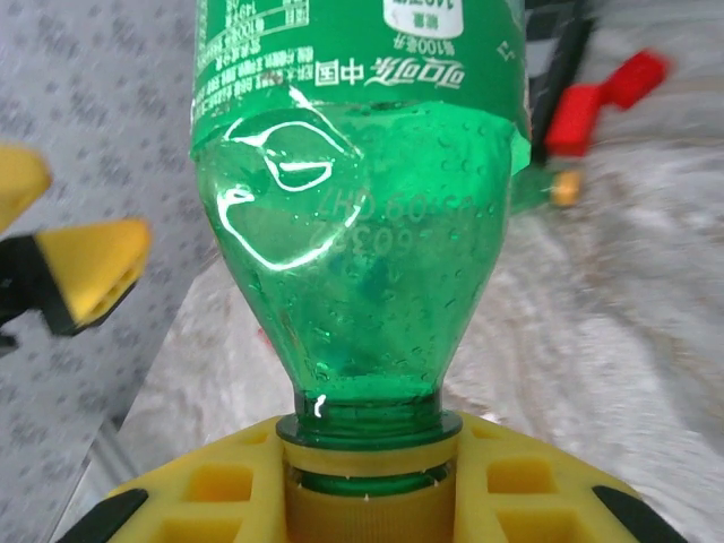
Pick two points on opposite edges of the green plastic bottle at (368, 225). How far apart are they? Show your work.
True size ≈ 4.9 cm
Opposite edges: (212, 225), (505, 225)
Apparent size = 505 - 212 = 293 px
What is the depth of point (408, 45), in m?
0.063
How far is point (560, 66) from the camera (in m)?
0.416
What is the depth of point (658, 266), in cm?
34.9
